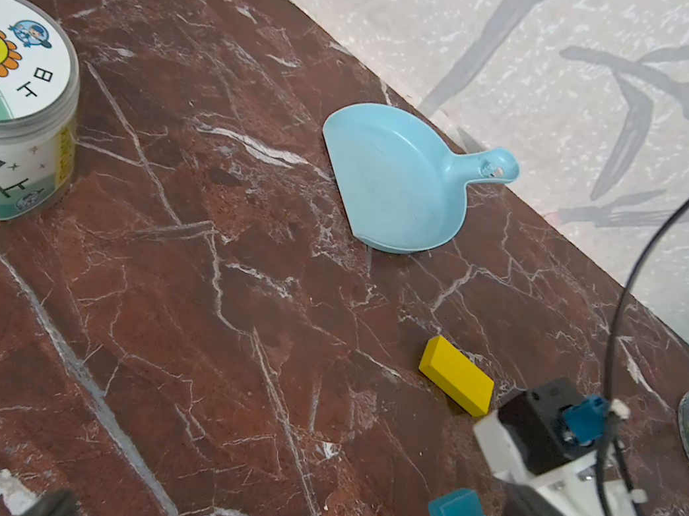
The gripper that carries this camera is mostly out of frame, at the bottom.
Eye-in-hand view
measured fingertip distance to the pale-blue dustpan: 37.9 centimeters.
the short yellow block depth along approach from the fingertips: 21.7 centimeters.
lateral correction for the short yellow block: Right by 12.7 centimeters.
